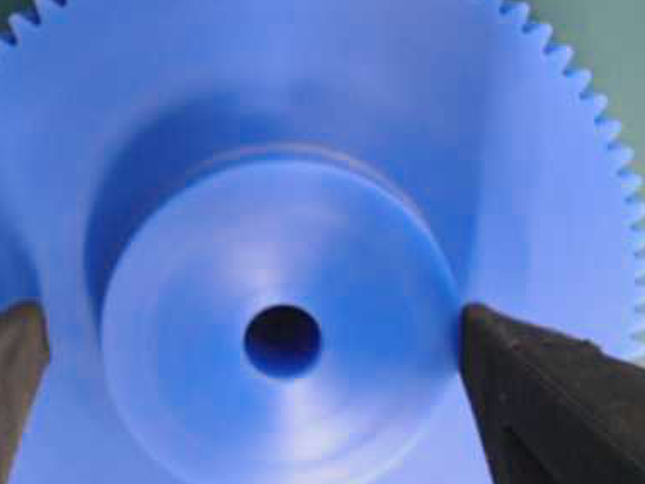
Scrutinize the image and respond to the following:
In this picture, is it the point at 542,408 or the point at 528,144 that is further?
the point at 528,144

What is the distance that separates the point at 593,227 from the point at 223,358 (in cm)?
5.8

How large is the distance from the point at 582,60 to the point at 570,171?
0.025m

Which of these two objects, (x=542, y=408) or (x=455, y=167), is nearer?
(x=542, y=408)

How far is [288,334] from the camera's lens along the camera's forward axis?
161 mm

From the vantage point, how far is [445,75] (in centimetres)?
15.5

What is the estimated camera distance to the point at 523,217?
161 millimetres

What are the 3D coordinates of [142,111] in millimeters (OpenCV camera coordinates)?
(-25, -18, 149)

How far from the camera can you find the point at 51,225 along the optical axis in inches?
6.03

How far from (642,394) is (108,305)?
7.3cm

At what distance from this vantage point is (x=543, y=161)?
0.159m

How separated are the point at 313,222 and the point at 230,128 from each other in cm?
1.8

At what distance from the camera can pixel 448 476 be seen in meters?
0.171

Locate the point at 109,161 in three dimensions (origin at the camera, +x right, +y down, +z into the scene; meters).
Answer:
(-0.030, -0.011, 0.151)

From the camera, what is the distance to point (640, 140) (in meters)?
0.179

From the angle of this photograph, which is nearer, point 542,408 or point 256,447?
point 542,408

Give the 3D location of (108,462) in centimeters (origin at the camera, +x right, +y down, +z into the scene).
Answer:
(-3.3, 3.4, 16.6)

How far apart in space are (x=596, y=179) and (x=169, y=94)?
63 mm

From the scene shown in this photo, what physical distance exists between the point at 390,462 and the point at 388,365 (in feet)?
0.053

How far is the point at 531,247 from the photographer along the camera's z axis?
0.162 m

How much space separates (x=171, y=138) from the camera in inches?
5.91
